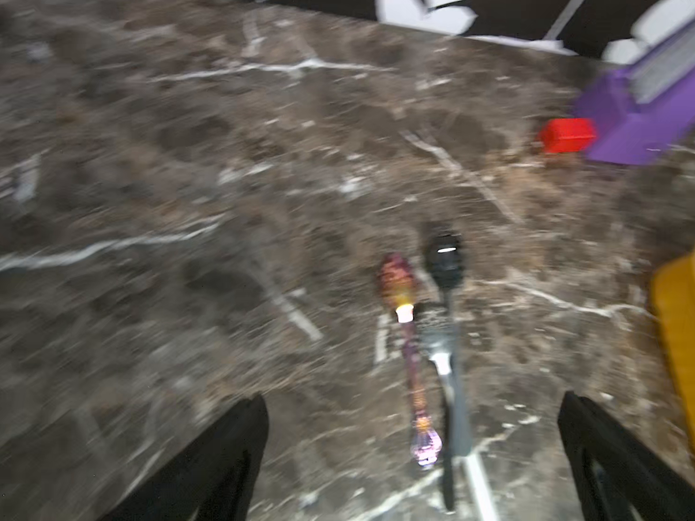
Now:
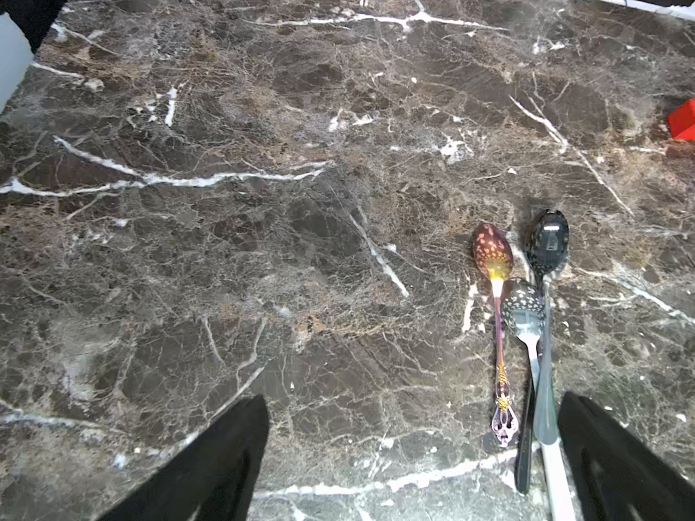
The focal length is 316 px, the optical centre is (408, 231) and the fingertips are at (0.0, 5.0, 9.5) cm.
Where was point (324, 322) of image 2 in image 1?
[228, 385]
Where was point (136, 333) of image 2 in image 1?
out of view
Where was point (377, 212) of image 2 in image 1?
[280, 259]
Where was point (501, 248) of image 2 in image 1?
[404, 274]
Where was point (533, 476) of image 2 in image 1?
[458, 490]
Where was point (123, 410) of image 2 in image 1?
out of view
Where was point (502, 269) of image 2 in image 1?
[408, 294]
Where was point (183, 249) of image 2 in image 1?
[51, 336]
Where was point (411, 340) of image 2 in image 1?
[324, 384]
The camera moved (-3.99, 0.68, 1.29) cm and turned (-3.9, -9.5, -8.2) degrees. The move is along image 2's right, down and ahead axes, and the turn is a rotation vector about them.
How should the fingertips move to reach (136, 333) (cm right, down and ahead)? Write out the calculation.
In image 1: out of view, so can't triangulate
Depth by eye: about 23.5 cm
Right of the camera: about -20.3 cm
Down from the camera: about 7.1 cm
Offset = (right, down, depth) - fingertips = (-20.3, 7.1, 23.5) - (0.0, 5.0, 9.5) = (-20.3, 2.1, 14.0) cm
Would closing now pinch that exact spot? no
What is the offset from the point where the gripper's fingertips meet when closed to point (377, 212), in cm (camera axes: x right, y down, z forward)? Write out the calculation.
In image 1: (280, 259)
Lens distortion: small
Corrected for the turn = (280, 259) rotated by (3.9, 9.5, 8.2) degrees = (337, 223)
Disparity in x = 337 - 377 = -40 px
Pixels from centre = 337 - 408 = -71 px
Depth = (focal length * move right - pixels from centre * move ahead) / disparity = (316 * (-3.99) - (-71) * 1.29) / (-40) = (-1260.84 - (-91.59)) / (-40) = -1169.25 / (-40) = 29.2 cm
Right of the camera = (x - centre x) * depth / focal length = (377 - 408) * 29.2 / 316 = -2.9 cm
Down from the camera = (y - centre y) * depth / focal length = (212 - 231) * 29.2 / 316 = -1.8 cm
Offset = (right, down, depth) - fingertips = (-2.9, -1.8, 29.2) - (0.0, 5.0, 9.5) = (-2.9, -6.8, 19.7) cm
Would closing now pinch that exact spot? no
